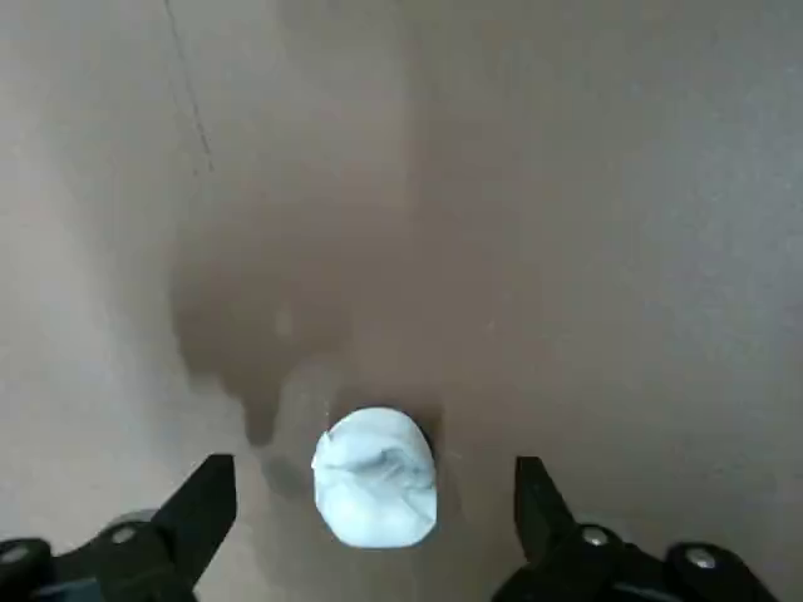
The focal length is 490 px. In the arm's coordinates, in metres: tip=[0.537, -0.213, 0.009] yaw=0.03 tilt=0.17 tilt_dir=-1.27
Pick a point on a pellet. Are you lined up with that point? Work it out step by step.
Pellet: at (373, 496)
Spot straight below the gripper: (378, 465)
Offset right in the image ~ -0.001 m
Offset up in the image ~ -0.004 m
Image right, in the arm's axes = (cos(yaw), sin(yaw)) = (cos(0.03), sin(0.03)) = (1.000, 0.030)
Image up, in the arm's axes = (-sin(yaw), cos(yaw)) = (-0.030, 1.000)
Move = offset right * image right + offset up * image up = -0.001 * (1.000, 0.030) + (-0.004) * (-0.030, 1.000) = (-0.001, -0.004) m
Goal = tip + move = (0.537, -0.213) + (-0.001, -0.004) = (0.536, -0.217) m
Distance to move = sqrt((-0.001)**2 + (-0.004)**2) = 0.004 m
Lined up (within 0.02 m)? 0.004 < 0.02, so yes
